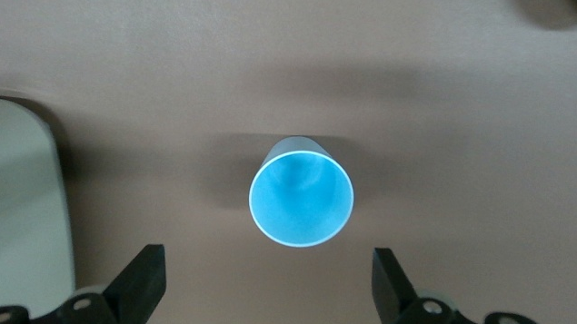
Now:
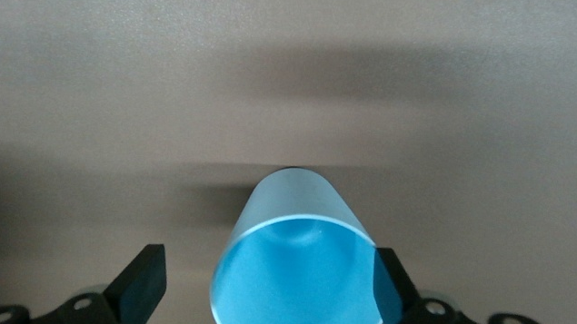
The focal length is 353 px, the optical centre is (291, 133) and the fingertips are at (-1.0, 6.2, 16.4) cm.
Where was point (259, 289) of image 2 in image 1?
[275, 210]
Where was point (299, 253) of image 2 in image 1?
[300, 193]
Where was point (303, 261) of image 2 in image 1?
[302, 198]
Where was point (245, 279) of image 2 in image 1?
[266, 200]
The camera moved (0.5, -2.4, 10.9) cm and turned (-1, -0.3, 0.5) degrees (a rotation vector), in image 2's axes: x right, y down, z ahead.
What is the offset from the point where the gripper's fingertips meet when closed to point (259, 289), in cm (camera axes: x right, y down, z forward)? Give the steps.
Same point in image 1: (275, 210)
Lens distortion: small
Without the rotation = (275, 210) rotated by (1, 0.3, -0.5) degrees = (278, 204)
Shift in y = 204 - 289 = -85 px
Pixels from centre = 204 - 133 = 71 px
Depth = (focal length × move down - pixels from centre × move ahead) / shift = (353 × (-2.4) - 71 × 10.9) / (-85) = (-847.2 - 773.9) / (-85) = -1621.1 / (-85) = 19.1 cm
Right of the camera = (x - centre x) × depth / focal length = (259 - 291) × 19.1 / 353 = -1.7 cm
Down from the camera = (y - centre y) × depth / focal length = (289 - 133) × 19.1 / 353 = 8.4 cm
Offset = (right, down, depth) - fingertips = (-1.7, 8.4, 19.1) - (-1.0, 6.2, 16.4) = (-0.7, 2.2, 2.7) cm
Between the fingers? no
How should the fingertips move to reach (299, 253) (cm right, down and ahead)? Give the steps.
Same point in image 1: (300, 193)
Lens distortion: small
Without the rotation = (300, 193) rotated by (1, 0.3, -0.5) degrees = (302, 187)
Shift in y = 187 - 253 = -66 px
Pixels from centre = 187 - 133 = 54 px
Depth = (focal length × move down - pixels from centre × move ahead) / shift = (353 × (-2.4) - 54 × 10.9) / (-66) = (-847.2 - 588.6) / (-66) = -1435.8 / (-66) = 21.8 cm
Right of the camera = (x - centre x) × depth / focal length = (299 - 291) × 21.8 / 353 = 0.5 cm
Down from the camera = (y - centre y) × depth / focal length = (253 - 133) × 21.8 / 353 = 7.4 cm
Offset = (right, down, depth) - fingertips = (0.5, 7.4, 21.8) - (-1.0, 6.2, 16.4) = (1.5, 1.2, 5.4) cm
Between the fingers? no
